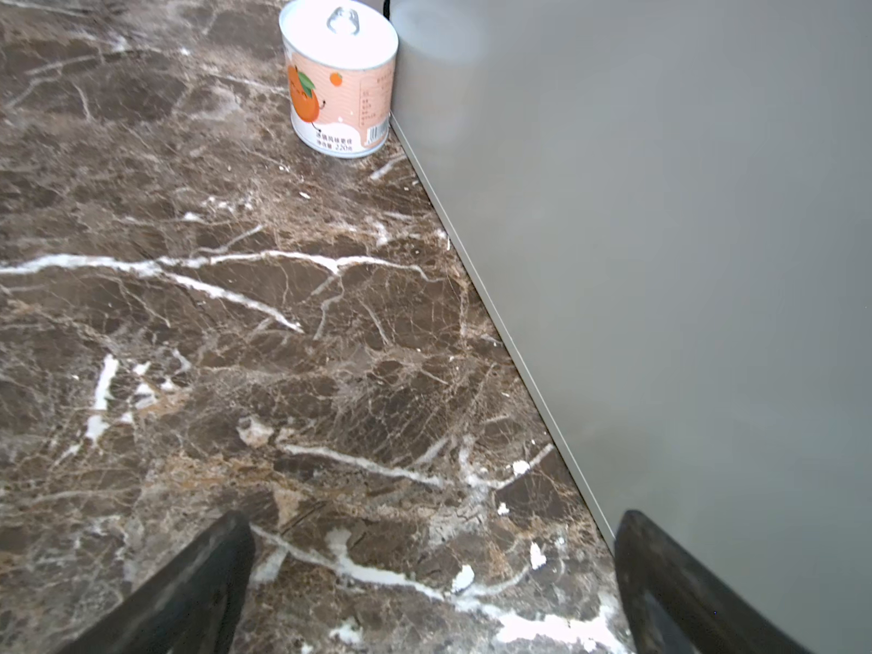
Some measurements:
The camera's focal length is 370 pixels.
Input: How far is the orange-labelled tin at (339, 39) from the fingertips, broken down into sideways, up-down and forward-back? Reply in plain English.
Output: In the end effector's own frame, reaching the orange-labelled tin takes a move of 5.6 centimetres left, 13.8 centimetres up and 23.1 centimetres forward.
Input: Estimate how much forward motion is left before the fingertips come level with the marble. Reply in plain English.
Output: The gripper's remaining advance to be level with the marble is 11.5 centimetres.
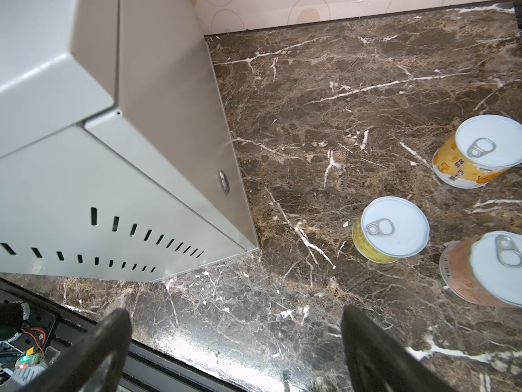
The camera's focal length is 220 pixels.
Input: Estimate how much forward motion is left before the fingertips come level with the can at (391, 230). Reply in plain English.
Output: The gripper's remaining advance to be level with the can at (391, 230) is 16.9 centimetres.
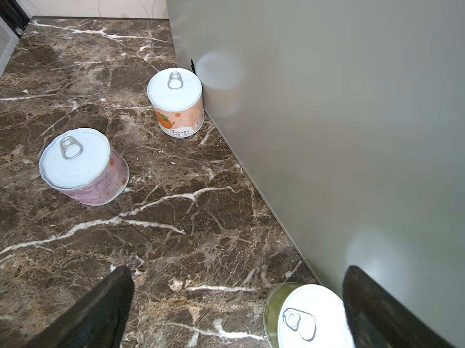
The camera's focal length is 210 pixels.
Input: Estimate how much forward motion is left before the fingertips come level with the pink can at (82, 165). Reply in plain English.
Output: The gripper's remaining advance to be level with the pink can at (82, 165) is 15.5 centimetres.
